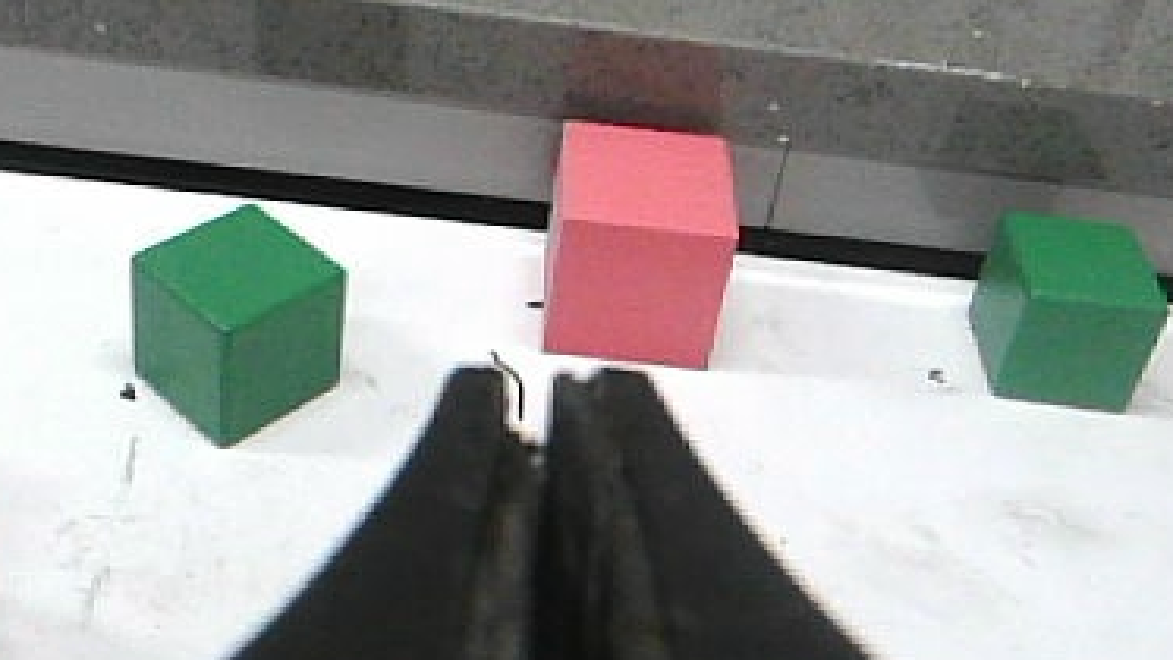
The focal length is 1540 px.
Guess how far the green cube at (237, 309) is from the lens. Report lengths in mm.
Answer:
about 464 mm
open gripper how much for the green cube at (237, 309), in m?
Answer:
about 0.074 m
